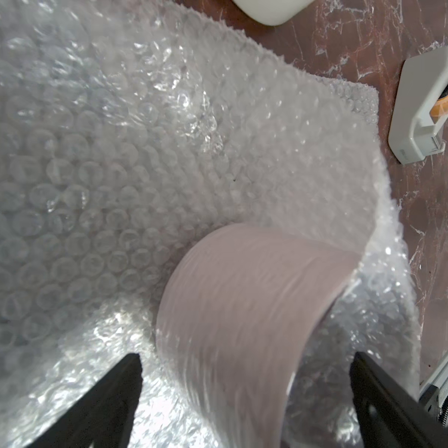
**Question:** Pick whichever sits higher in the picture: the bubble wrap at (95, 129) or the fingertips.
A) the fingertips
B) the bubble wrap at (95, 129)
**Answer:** B

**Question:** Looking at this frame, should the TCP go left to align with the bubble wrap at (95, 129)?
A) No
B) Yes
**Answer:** B

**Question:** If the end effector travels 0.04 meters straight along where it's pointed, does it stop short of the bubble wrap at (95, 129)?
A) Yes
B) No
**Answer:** A

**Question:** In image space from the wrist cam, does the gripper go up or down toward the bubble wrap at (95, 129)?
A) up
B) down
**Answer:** A

